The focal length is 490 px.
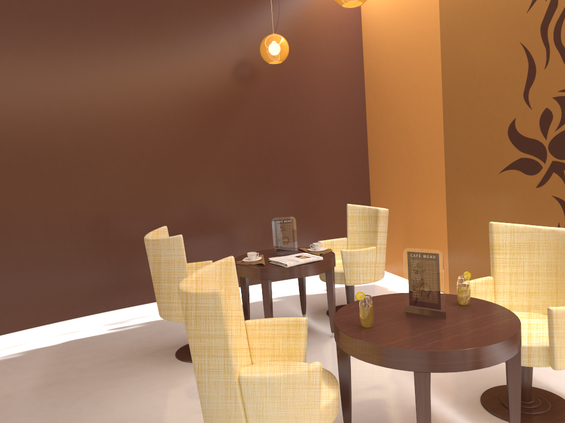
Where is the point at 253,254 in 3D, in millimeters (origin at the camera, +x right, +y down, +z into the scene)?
(-238, 357, 4028)

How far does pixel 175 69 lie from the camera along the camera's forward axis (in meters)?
5.15

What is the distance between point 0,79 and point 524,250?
4445 mm

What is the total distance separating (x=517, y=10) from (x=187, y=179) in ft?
11.2

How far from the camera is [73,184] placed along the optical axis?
473 centimetres

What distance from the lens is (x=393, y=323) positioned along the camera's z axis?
233cm

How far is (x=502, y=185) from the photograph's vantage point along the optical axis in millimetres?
3911

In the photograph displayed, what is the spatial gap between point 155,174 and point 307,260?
2.14 metres

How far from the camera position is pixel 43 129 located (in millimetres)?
4566

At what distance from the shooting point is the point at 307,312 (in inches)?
190

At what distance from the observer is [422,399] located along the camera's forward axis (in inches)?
79.3

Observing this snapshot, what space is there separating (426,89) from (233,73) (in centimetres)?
208

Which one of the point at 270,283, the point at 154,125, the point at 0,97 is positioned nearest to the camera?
the point at 270,283

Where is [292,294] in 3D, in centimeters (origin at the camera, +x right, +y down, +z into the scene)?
(11, 94, 549)

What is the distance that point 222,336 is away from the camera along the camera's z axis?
6.10 ft

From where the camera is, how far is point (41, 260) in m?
4.60

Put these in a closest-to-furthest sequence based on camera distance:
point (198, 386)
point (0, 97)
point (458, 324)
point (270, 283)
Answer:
1. point (198, 386)
2. point (458, 324)
3. point (270, 283)
4. point (0, 97)

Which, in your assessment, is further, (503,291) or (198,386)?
(503,291)

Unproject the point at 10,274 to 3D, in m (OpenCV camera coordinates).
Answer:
(-2.47, 0.57, 4.45)

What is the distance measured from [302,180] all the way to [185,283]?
376 centimetres

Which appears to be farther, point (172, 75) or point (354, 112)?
point (354, 112)

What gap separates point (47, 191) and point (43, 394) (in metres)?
1.98
